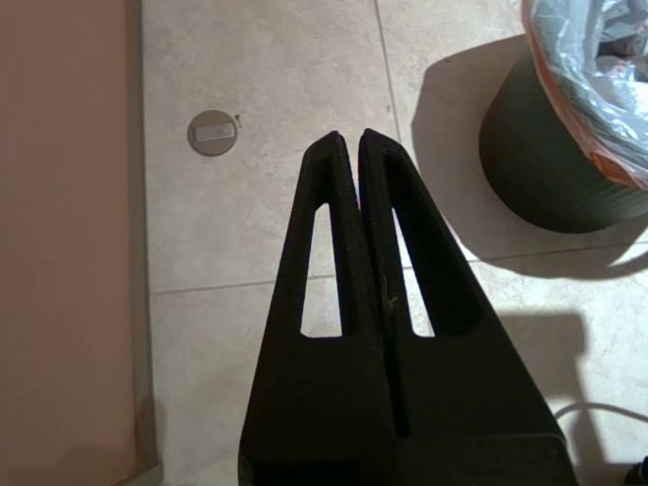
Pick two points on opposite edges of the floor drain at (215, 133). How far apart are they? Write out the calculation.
Physical size ≈ 5.7 cm
Opposite edges: (188, 133), (236, 133)
Size in pixels = 236 - 188 = 48 px
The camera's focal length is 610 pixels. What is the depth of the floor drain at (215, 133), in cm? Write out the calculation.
Distance = focal length · physical size / size in pixels = 610 · 5.7 / 48 = 72.4 cm
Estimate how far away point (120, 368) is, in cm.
53.5
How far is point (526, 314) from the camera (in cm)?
66.1
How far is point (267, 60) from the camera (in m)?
0.771
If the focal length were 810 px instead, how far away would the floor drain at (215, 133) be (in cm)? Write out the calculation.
Distance = focal length · physical size / size in pixels = 810 · 5.7 / 48 = 96.2 cm
